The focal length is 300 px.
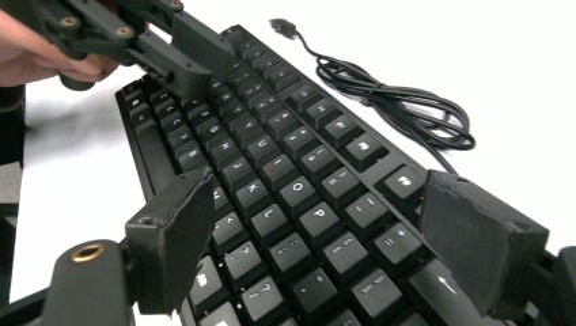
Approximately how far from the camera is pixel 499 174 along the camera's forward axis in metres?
0.146

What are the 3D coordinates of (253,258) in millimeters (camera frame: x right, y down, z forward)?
(-15, 42, 130)

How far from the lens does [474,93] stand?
0.183 meters

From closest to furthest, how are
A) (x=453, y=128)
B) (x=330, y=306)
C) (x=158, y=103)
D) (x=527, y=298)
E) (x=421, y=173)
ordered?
(x=527, y=298) → (x=330, y=306) → (x=421, y=173) → (x=453, y=128) → (x=158, y=103)

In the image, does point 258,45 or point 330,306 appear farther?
point 258,45

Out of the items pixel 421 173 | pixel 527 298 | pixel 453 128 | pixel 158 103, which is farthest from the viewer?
pixel 158 103

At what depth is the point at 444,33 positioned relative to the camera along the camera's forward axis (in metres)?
0.226

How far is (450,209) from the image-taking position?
7.7 centimetres

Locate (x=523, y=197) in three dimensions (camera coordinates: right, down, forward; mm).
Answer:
(110, 16, 136)

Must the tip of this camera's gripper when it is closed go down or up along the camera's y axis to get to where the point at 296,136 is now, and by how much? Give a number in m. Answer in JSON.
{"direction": "up", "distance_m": 0.021}

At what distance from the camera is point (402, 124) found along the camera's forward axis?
0.575 feet

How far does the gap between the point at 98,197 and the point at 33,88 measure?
0.230 meters

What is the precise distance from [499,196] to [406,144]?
0.171 ft

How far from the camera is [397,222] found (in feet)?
0.410

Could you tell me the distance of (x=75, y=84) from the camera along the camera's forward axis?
23.0 centimetres

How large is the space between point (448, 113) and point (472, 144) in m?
0.028

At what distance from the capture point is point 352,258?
4.69 inches

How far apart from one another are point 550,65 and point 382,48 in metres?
0.106

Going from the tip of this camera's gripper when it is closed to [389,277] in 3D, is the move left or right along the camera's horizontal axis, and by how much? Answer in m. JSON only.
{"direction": "right", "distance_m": 0.030}

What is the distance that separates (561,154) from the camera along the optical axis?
0.476ft

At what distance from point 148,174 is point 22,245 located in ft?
0.321

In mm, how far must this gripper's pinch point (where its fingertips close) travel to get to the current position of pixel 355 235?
37

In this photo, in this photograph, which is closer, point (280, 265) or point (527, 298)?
point (527, 298)

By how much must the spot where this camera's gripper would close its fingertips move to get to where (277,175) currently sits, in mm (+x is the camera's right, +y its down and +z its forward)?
(-14, 0, 41)

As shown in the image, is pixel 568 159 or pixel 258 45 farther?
pixel 258 45

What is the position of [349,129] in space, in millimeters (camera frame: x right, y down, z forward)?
(33, -18, 159)

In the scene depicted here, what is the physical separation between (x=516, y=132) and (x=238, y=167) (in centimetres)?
15.3
